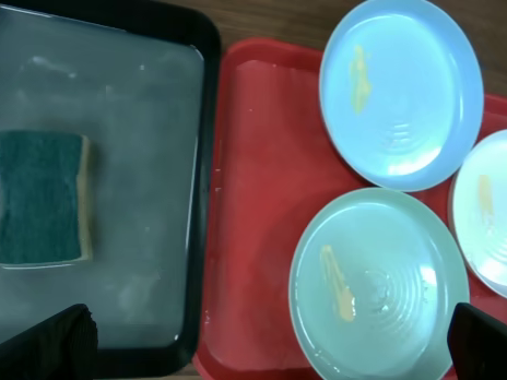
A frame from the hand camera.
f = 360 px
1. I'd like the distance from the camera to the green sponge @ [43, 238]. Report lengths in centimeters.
23.5 centimeters
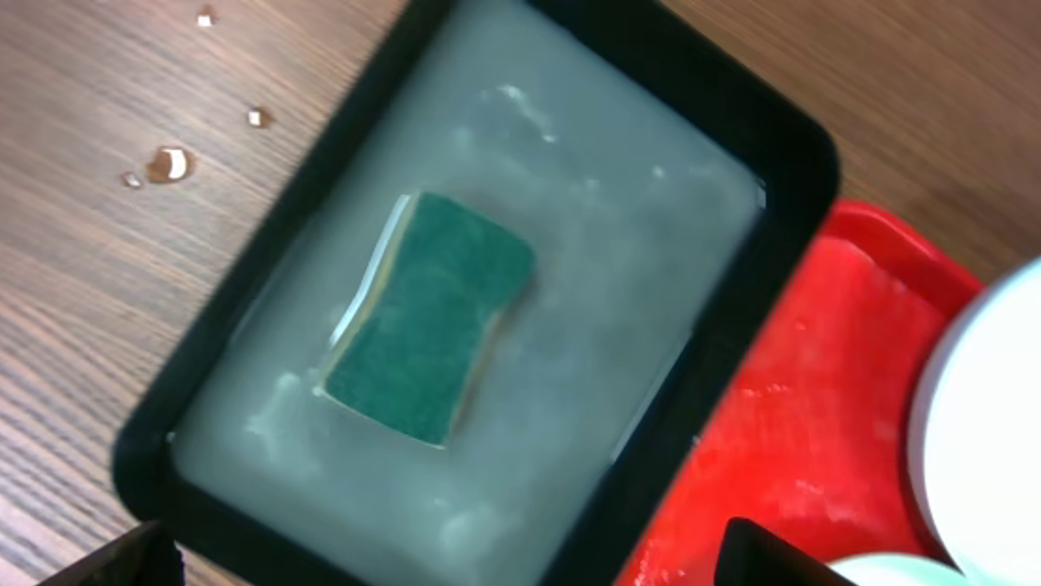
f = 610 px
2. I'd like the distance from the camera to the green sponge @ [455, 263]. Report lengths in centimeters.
23.7 centimeters
